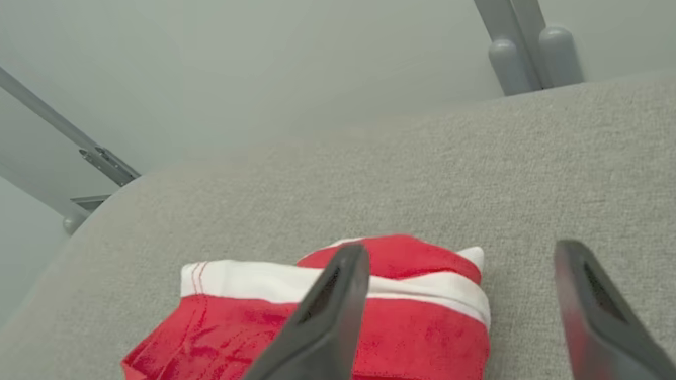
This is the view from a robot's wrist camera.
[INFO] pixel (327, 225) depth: 33.3cm.
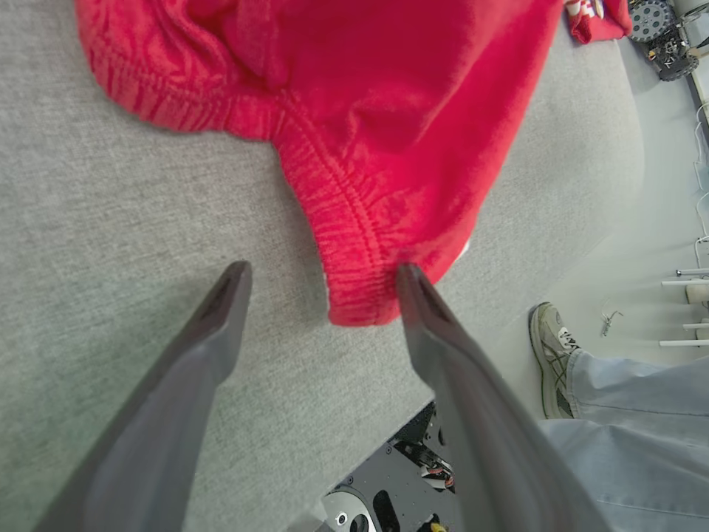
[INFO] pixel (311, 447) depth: 13.5cm.
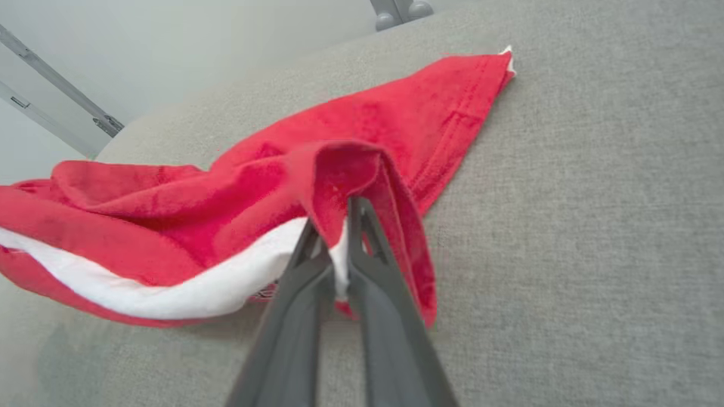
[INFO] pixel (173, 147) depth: 41.7cm.
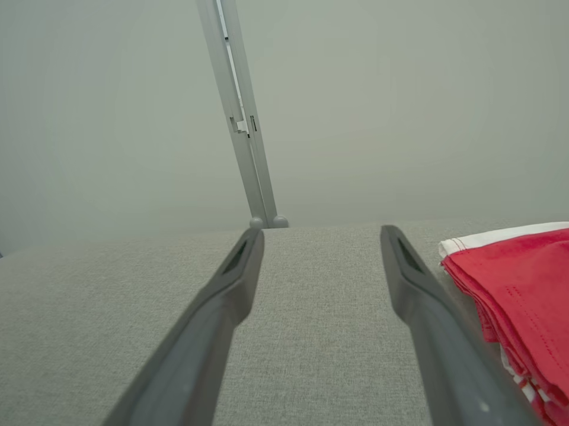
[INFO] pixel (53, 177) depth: 89.1cm.
